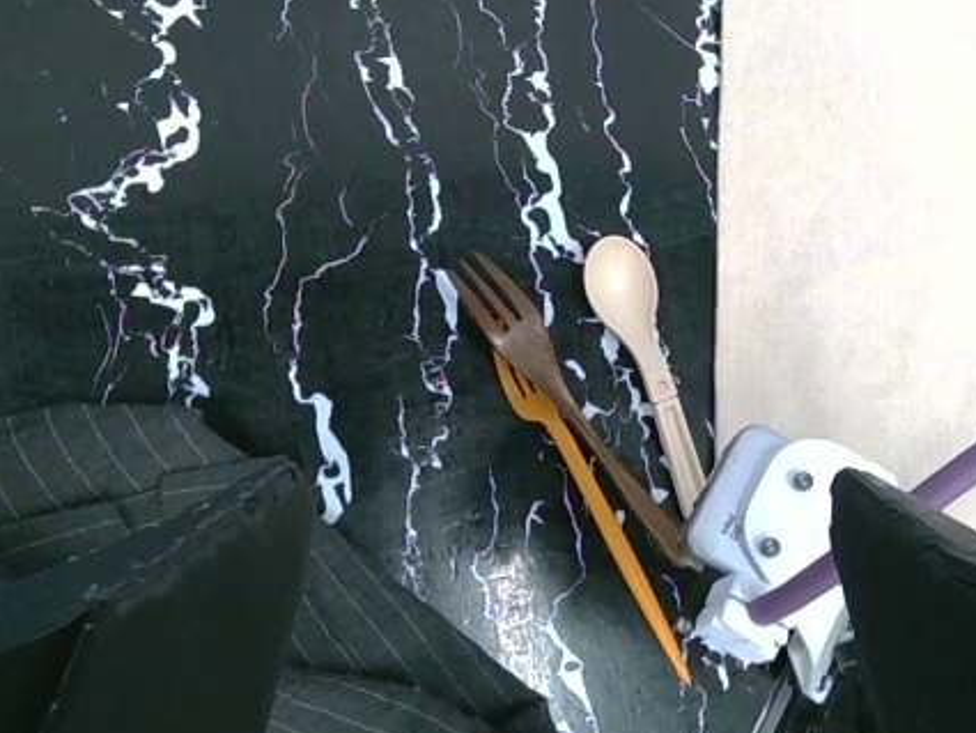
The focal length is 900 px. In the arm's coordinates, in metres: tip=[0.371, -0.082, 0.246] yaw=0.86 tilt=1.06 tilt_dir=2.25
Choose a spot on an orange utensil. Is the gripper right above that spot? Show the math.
Orange utensil: pixel (531, 403)
Where the gripper would land: (412, 504)
Error right in the picture ≈ 0.049 m
Error up in the picture ≈ 0.043 m
Picture right, in the arm's axes = (cos(yaw), sin(yaw)) = (cos(0.86), sin(0.86)) = (0.652, 0.758)
Picture up, in the arm's axes = (-sin(yaw), cos(yaw)) = (-0.758, 0.652)
Move = error right · picture right + error up · picture up = 0.049 · (0.652, 0.758) + 0.043 · (-0.758, 0.652) = (-0.001, 0.065) m
Target = tip + move = (0.371, -0.082) + (-0.001, 0.065) = (0.370, -0.017) m
Distance to move = √((-0.001)² + 0.065²) = 0.065 m
Lined up (within 0.02 m)? 0.065 ≥ 0.02, so no
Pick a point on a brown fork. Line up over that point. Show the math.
Brown fork: pixel (497, 304)
Where the gripper would land: (412, 504)
Error right in the picture ≈ 0.029 m
Error up in the picture ≈ 0.082 m
Picture right, in the arm's axes = (cos(yaw), sin(yaw)) = (cos(0.86), sin(0.86)) = (0.652, 0.758)
Picture up, in the arm's axes = (-sin(yaw), cos(yaw)) = (-0.758, 0.652)
Move = error right · picture right + error up · picture up = 0.029 · (0.652, 0.758) + 0.082 · (-0.758, 0.652) = (-0.043, 0.075) m
Target = tip + move = (0.371, -0.082) + (-0.043, 0.075) = (0.328, -0.007) m
Distance to move = √((-0.043)² + 0.075²) = 0.086 m
Lined up before moving (within 0.02 m)? 0.086 ≥ 0.02, so no
